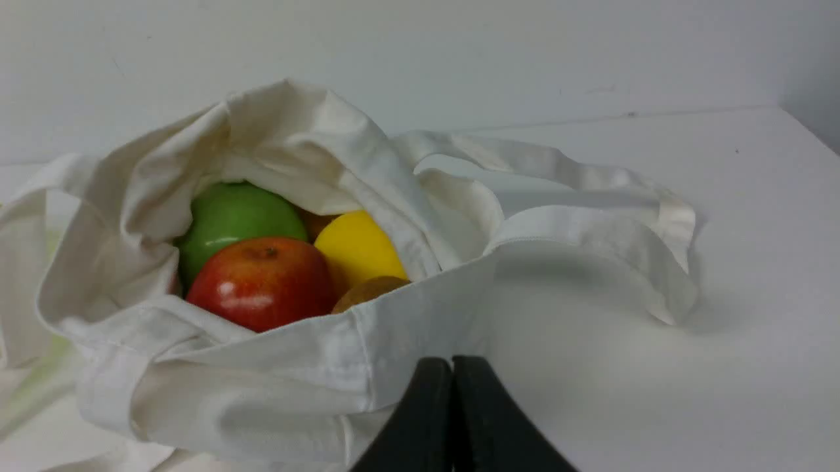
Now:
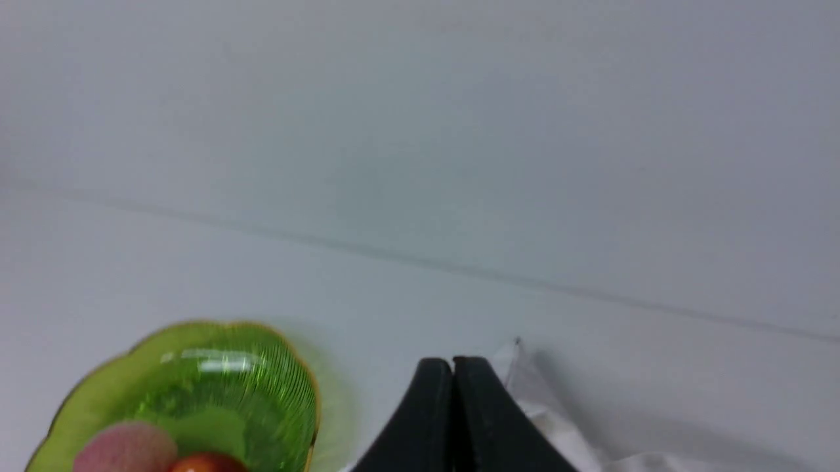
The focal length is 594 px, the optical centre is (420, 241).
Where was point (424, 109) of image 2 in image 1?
out of view
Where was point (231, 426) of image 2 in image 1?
out of view
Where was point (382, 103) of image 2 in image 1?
out of view
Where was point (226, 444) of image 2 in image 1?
out of view
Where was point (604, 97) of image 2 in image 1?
out of view
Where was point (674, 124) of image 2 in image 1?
out of view
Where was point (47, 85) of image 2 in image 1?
out of view
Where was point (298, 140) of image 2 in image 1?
out of view
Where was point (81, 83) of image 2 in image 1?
out of view
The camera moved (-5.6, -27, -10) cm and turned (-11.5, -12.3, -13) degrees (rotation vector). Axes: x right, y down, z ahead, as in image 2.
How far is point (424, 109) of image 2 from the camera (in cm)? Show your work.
Same point in image 1: out of view, so can't triangulate
Estimated depth ≈ 46.8 cm
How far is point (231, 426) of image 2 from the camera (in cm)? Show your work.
Same point in image 1: out of view, so can't triangulate
Estimated depth ≈ 49.5 cm
